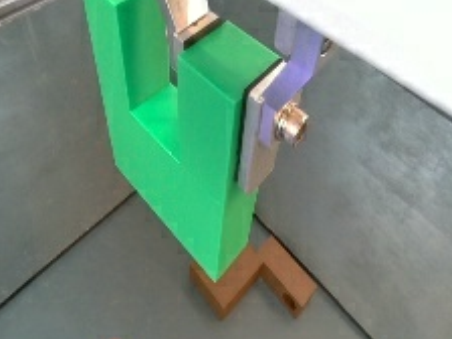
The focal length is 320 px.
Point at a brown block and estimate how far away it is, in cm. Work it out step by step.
Pixel: (222, 295)
Edges: (203, 292), (255, 254)
Size in pixels = sqrt((255 - 203)**2 + (292 - 254)**2) = 64 px
Physical size ~ 7.4 cm
Depth = focal length * physical size / size in pixels = 320 * 7.4 / 64 = 37.0 cm
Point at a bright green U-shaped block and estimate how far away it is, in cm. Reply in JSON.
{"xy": [202, 160], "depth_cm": 15.0}
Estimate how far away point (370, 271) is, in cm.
35.1
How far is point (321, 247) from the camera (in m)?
0.395
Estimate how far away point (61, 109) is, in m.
0.396
